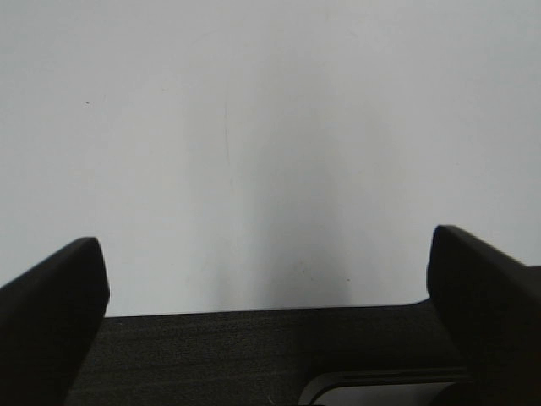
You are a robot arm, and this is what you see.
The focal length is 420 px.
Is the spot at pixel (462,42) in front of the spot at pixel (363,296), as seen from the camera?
no
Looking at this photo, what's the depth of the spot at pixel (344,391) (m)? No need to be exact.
about 0.33 m
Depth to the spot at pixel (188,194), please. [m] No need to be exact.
about 0.33 m
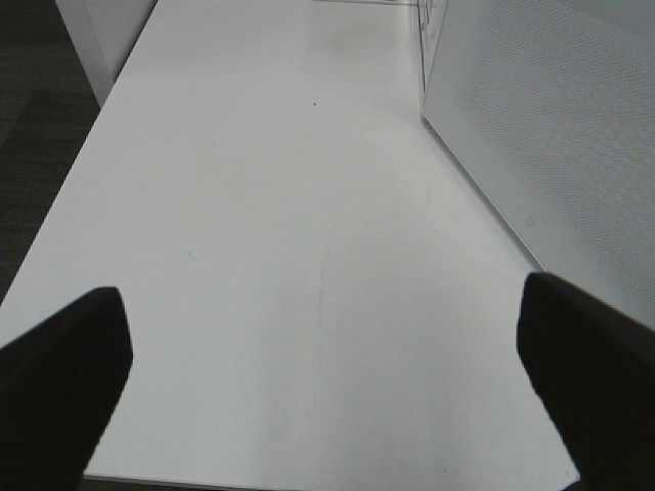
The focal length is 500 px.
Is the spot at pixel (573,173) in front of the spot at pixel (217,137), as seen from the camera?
yes
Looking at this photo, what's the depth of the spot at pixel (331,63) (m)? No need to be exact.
about 0.61 m
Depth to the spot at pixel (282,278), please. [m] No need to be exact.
about 0.42 m
